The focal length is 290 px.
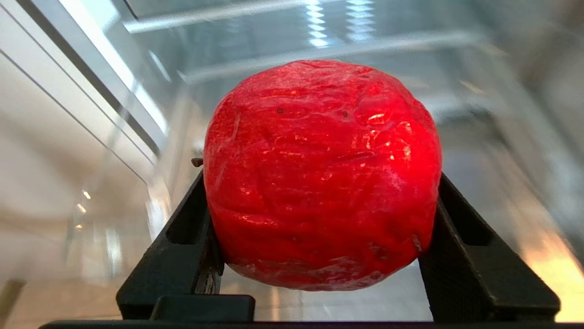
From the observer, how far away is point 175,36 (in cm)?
38.9

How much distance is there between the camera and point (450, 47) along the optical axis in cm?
44.0

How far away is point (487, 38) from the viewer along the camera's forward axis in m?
0.410

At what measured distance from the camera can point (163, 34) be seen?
1.243 feet

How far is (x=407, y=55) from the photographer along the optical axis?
1.493ft
